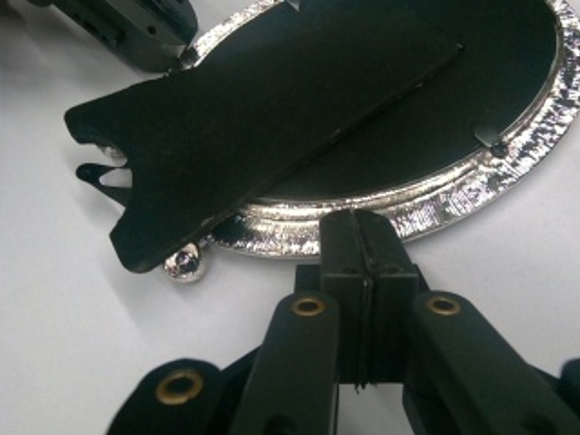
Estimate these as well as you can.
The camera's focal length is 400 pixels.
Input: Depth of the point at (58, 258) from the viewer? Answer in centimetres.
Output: roughly 12.5 centimetres
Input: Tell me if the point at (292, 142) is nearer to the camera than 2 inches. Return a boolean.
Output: false
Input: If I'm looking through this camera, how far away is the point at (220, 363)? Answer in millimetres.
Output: roughly 104 millimetres
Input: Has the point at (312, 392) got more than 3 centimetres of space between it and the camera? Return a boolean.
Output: true
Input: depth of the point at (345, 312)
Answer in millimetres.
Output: roughly 74 millimetres
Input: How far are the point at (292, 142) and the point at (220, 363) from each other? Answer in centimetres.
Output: roughly 6.1 centimetres
